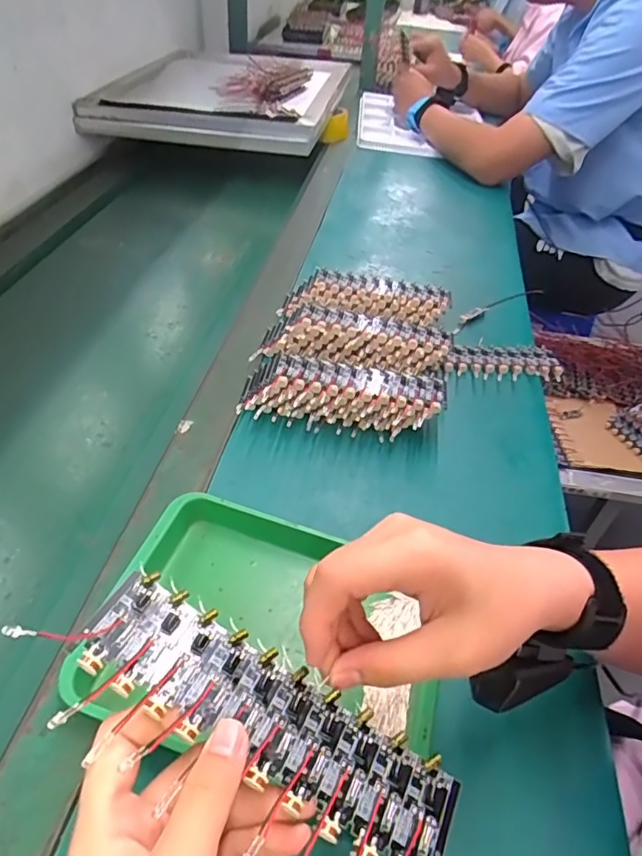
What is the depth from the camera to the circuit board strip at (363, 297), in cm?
64.4
